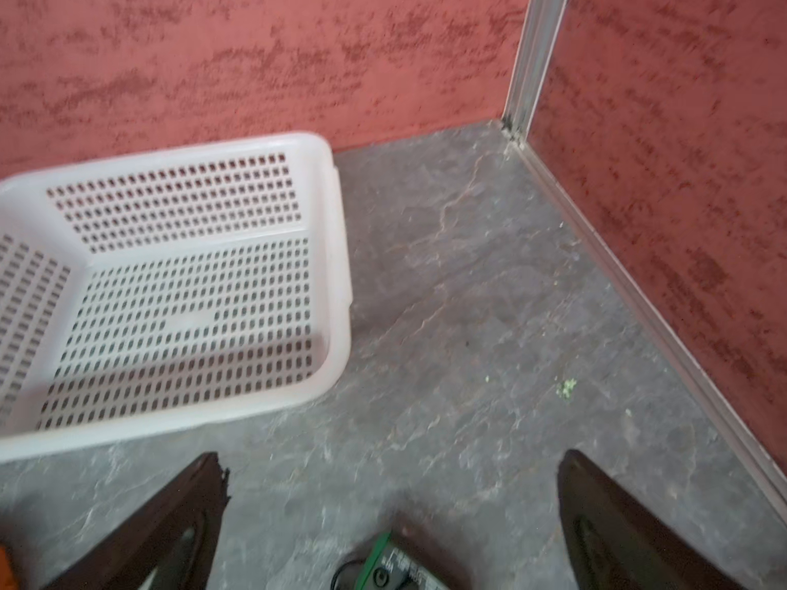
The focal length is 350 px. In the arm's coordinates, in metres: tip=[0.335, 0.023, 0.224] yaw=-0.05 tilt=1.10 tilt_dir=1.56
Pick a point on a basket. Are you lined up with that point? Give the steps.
Basket: pixel (129, 298)
Going straight down, the gripper lands at: (408, 523)
Offset right in the picture ≈ -0.302 m
Offset up in the picture ≈ 0.190 m
Picture right, in the arm's axes = (cos(yaw), sin(yaw)) = (cos(-0.05), sin(-0.05)) = (0.999, -0.050)
Picture up, in the arm's axes = (-sin(yaw), cos(yaw)) = (0.050, 0.999)
Move = offset right × picture right + offset up × picture up = -0.302 × (0.999, -0.050) + 0.190 × (0.050, 0.999) = (-0.292, 0.205) m
Target = tip + move = (0.335, 0.023) + (-0.292, 0.205) = (0.043, 0.228) m
Length of the move = √((-0.292)² + 0.205²) = 0.357 m
Lined up (within 0.02 m)? 0.357 ≥ 0.02, so no
